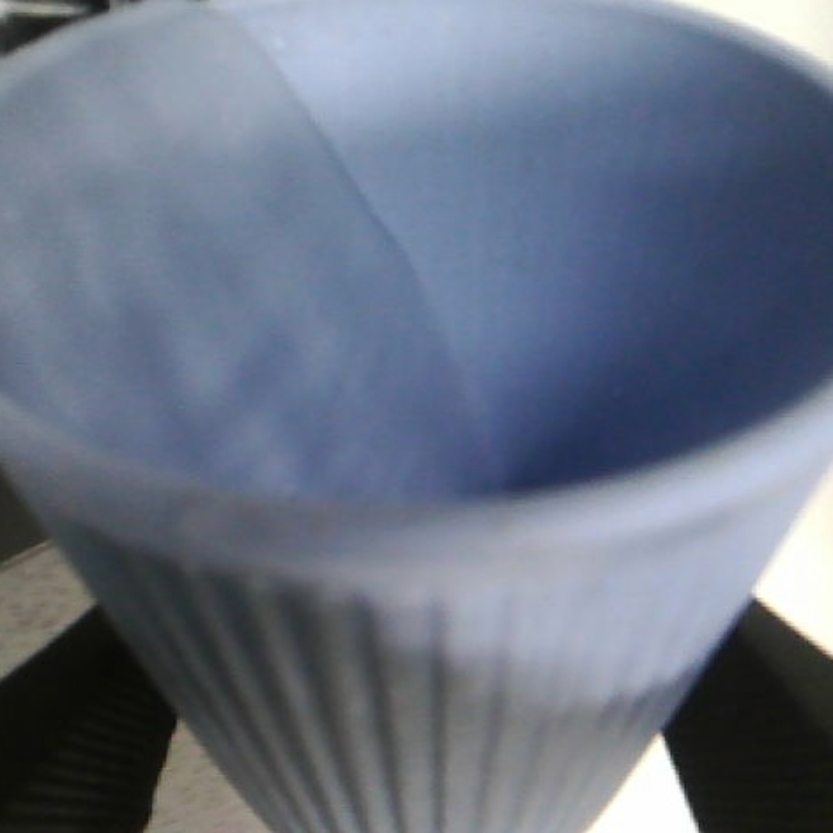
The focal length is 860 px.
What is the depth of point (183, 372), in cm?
11.9
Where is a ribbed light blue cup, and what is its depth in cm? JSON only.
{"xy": [407, 391], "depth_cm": 14.7}
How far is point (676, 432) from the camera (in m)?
0.117
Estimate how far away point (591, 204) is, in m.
0.119
